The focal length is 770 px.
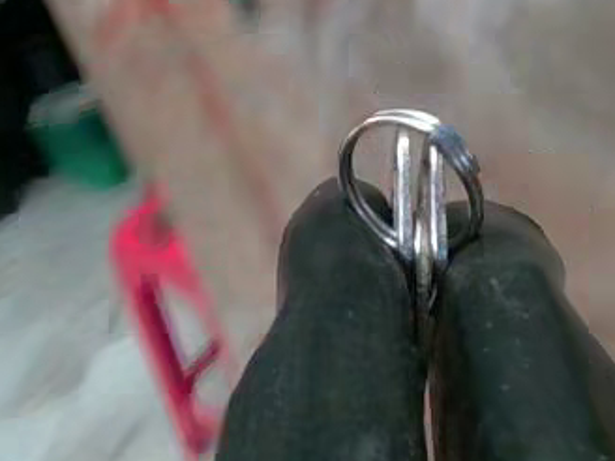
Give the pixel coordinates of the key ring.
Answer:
[409, 190]

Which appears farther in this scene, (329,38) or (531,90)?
(329,38)

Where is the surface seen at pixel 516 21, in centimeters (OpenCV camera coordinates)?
(9.5, -9.5, 32.9)

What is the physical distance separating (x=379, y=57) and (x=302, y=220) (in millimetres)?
323

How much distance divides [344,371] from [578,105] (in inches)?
11.84

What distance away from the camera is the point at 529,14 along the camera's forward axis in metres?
0.323

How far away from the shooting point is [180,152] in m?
0.598

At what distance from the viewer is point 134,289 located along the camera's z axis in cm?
104.0

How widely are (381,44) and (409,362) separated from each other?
343mm

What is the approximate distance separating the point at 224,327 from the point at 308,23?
1.185 feet

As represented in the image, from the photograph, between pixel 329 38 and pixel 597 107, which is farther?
pixel 329 38

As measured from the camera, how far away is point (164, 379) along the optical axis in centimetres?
112.4

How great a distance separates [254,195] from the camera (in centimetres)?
55.6

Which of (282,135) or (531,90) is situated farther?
(282,135)

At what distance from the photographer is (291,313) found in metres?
0.072

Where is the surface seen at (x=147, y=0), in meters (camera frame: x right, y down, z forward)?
(-0.113, -0.162, 0.523)

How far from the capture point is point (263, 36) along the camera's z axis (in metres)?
0.455

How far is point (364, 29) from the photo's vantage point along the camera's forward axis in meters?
0.394
